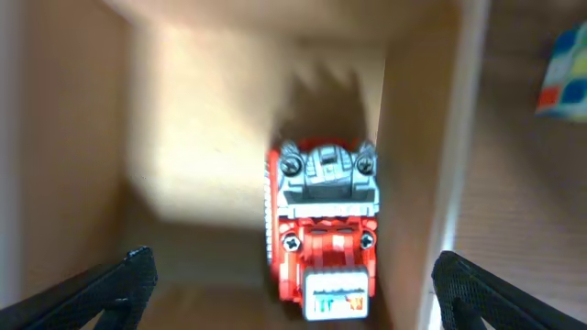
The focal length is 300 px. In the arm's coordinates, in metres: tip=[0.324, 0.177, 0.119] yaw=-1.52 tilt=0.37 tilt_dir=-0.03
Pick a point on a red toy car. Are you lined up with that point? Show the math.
Red toy car: pixel (322, 247)
Going straight down, the gripper lands at: (287, 221)
Gap right in the image ≈ 0.019 m
Gap up in the image ≈ -0.014 m
Image right, in the arm's axes = (cos(yaw), sin(yaw)) = (cos(-1.52), sin(-1.52)) = (0.051, -0.999)
Image up, in the arm's axes = (-sin(yaw), cos(yaw)) = (0.999, 0.051)
Move = gap right · image right + gap up · image up = 0.019 · (0.051, -0.999) + (-0.014) · (0.999, 0.051) = (-0.013, -0.020) m
New position = tip + move = (0.324, 0.177) + (-0.013, -0.020) = (0.311, 0.157) m
Distance to move = √((-0.013)² + (-0.020)²) = 0.024 m
Lined up (within 0.02 m)? 0.024 ≥ 0.02, so no
